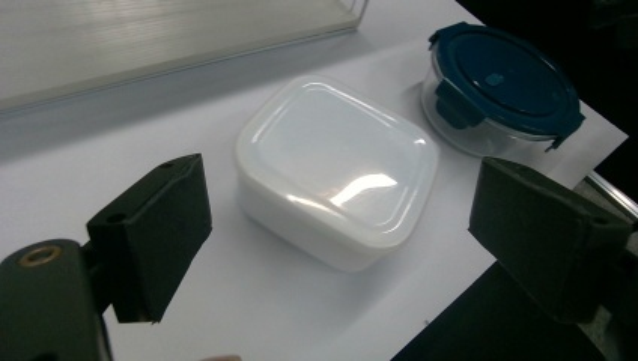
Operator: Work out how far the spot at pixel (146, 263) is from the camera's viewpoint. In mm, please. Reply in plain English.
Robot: In this image, the depth of the spot at pixel (146, 263) is roughly 71 mm.
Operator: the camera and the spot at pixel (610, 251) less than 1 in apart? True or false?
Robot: false
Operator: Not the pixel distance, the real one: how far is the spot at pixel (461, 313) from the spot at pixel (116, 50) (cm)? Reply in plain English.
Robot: The actual distance between the spot at pixel (461, 313) and the spot at pixel (116, 50) is close to 35.4 cm.
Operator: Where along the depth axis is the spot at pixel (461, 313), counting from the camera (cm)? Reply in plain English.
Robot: The estimated depth of the spot at pixel (461, 313) from the camera is 24.0 cm.
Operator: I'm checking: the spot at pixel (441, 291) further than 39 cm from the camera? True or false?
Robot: false
